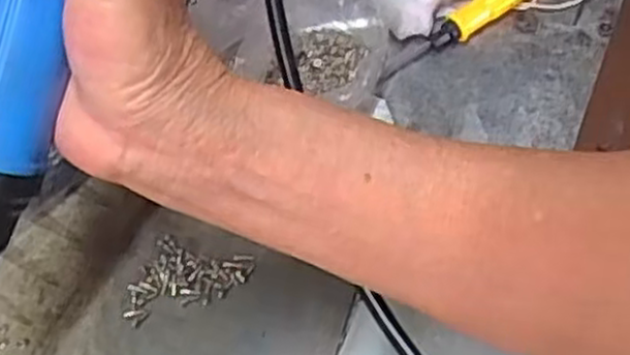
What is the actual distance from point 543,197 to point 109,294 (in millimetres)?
195

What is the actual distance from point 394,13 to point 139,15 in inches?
7.28

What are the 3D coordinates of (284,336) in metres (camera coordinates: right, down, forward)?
(-0.013, 0.067, 0.340)

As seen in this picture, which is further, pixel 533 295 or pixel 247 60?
pixel 247 60

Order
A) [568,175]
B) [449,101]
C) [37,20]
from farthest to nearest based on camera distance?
[449,101]
[568,175]
[37,20]

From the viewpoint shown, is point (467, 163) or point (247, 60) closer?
point (467, 163)

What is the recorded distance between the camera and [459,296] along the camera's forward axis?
10.92 inches

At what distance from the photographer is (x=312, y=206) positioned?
0.27 metres

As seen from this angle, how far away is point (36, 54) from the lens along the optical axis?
0.25 metres

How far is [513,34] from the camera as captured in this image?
40.9cm

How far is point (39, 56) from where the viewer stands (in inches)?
9.92

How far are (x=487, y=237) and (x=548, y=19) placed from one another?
0.608ft

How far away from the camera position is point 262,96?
26.1 centimetres

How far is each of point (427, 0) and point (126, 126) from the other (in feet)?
0.65

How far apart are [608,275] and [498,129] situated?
130mm

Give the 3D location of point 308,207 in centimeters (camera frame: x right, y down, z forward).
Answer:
(-0.2, 1.0, 26.7)

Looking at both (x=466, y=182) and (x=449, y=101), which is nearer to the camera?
(x=466, y=182)

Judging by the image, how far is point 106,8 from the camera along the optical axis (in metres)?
0.23

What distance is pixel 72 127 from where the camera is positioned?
0.26 meters

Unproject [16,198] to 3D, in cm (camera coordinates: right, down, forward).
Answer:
(-9.6, 0.7, 26.2)

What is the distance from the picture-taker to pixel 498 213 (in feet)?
0.87

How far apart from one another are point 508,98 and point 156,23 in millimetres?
208

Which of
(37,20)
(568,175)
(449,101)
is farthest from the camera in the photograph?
(449,101)
